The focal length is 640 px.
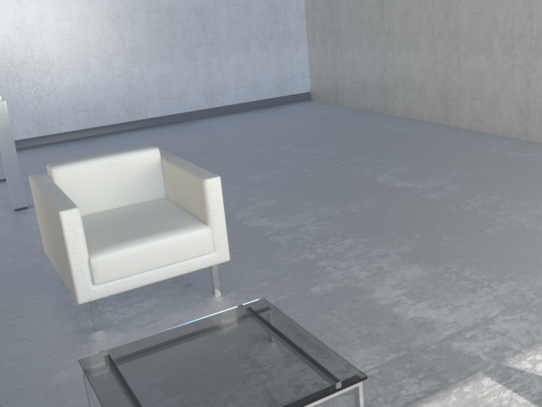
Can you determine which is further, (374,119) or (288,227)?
(374,119)

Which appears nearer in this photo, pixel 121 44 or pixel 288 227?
pixel 288 227

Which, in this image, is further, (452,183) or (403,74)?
(403,74)

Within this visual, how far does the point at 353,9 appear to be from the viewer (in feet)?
24.3

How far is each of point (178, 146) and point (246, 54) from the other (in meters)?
2.08

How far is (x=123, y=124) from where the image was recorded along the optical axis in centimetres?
756

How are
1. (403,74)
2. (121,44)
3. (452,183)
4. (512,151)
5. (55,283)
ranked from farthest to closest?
1. (121,44)
2. (403,74)
3. (512,151)
4. (452,183)
5. (55,283)

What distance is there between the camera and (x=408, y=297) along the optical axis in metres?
2.98

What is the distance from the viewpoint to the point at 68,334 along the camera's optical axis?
2963mm

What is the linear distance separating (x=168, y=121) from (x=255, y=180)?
9.84 feet

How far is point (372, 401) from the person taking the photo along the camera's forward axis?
2.26 m

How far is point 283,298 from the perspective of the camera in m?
3.09

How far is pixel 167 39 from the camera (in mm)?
7568

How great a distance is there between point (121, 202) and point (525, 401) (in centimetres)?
223

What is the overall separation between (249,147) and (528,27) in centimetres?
274

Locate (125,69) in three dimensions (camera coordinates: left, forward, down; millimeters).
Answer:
(1667, 7419, -1538)

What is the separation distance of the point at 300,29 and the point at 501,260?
5772mm

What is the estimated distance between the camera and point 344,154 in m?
5.69

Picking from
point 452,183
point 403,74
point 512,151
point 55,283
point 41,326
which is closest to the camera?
point 41,326

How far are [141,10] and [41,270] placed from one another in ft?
14.6

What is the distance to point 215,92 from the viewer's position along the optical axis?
26.3 ft

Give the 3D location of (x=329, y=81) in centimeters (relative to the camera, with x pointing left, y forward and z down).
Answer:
(-75, 820, -157)

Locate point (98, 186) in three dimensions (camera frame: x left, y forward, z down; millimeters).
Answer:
(900, 3392, -87)
